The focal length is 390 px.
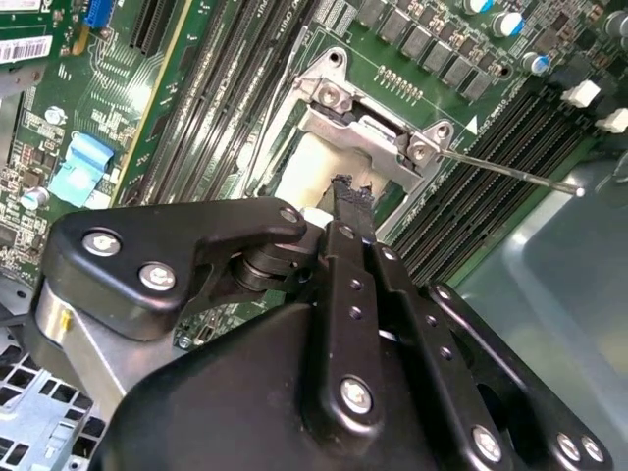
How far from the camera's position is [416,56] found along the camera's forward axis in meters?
0.15

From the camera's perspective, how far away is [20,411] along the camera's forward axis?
0.739 feet

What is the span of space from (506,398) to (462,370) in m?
0.02

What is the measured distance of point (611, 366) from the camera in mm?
128

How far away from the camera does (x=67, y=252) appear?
0.07 meters

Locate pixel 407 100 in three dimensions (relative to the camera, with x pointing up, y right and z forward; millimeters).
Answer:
(56, 40, 163)

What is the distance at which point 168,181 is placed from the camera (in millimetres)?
179

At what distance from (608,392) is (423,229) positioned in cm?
9.6

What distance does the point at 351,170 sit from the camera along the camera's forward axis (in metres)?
0.17

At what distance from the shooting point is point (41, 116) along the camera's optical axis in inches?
6.66

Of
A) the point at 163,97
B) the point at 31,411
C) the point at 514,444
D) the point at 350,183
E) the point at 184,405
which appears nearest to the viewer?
the point at 184,405

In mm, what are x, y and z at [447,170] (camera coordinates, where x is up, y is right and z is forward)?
(29, 62, 179)

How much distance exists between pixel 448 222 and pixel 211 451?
162mm

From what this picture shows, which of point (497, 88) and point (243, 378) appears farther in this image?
point (497, 88)

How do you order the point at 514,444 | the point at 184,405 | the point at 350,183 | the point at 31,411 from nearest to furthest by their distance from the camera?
1. the point at 184,405
2. the point at 514,444
3. the point at 350,183
4. the point at 31,411

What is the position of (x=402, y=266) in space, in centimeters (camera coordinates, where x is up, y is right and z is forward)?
(-1.1, 2.9, 12.6)

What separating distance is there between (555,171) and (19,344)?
1.074 feet

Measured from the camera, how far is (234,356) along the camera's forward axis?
2.63 inches

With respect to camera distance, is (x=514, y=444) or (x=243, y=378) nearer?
(x=243, y=378)

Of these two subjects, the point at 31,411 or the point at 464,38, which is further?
the point at 31,411

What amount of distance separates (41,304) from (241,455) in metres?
0.05

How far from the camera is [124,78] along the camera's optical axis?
161 mm

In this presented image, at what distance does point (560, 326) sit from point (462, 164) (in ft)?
0.25
